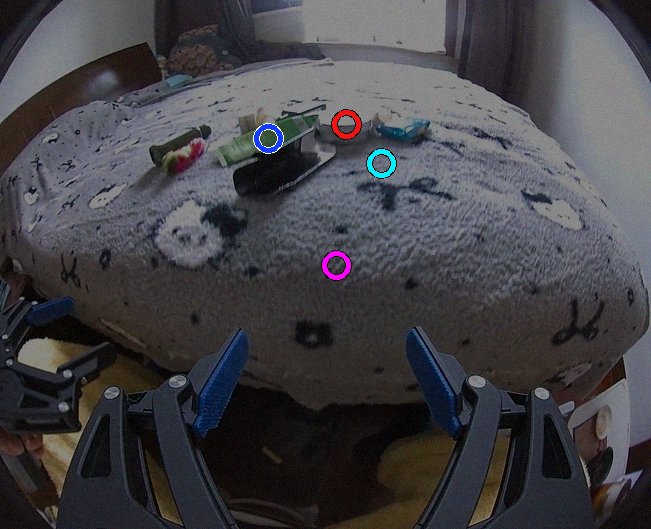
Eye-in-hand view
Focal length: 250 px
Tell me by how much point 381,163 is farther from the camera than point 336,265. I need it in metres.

0.070

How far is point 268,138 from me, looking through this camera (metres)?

0.285

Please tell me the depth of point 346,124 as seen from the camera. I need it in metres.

0.256

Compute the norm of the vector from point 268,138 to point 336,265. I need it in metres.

0.217

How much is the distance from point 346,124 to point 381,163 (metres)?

0.071

